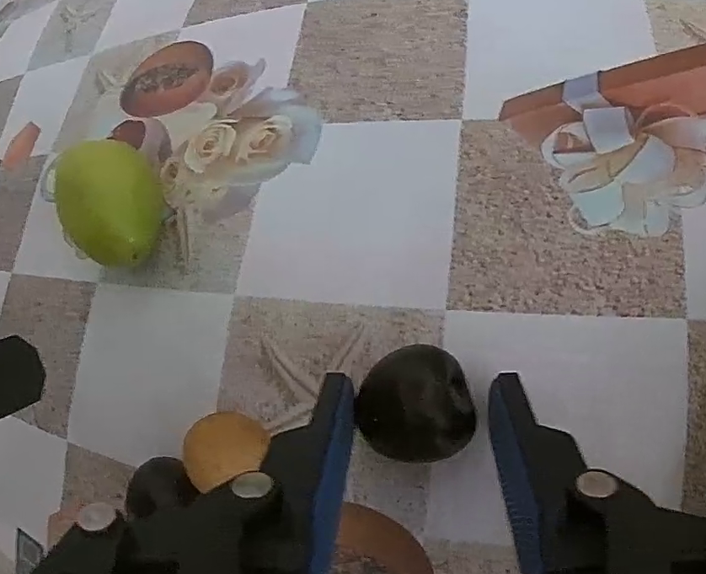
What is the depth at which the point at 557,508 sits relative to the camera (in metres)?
0.074

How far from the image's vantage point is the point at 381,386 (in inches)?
4.67

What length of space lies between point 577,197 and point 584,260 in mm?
19

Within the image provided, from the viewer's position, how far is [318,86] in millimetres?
175

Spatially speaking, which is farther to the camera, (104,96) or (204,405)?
(104,96)

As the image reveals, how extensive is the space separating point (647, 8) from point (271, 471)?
0.607 ft

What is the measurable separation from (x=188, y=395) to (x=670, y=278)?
0.479 feet

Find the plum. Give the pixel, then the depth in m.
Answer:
[414,415], 0.114 m

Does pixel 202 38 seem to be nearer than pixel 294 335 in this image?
No

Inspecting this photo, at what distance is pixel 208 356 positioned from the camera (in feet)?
0.517

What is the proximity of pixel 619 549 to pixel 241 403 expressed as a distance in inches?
4.46

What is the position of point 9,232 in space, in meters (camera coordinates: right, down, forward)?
(-0.171, -0.024, 0.214)

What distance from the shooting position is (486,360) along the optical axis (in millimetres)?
131

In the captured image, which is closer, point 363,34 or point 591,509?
point 591,509

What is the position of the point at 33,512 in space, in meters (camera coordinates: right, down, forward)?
(-0.129, 0.090, 0.163)

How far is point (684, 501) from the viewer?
10.3 centimetres

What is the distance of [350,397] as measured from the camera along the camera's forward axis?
0.119m

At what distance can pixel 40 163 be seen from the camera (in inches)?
8.71
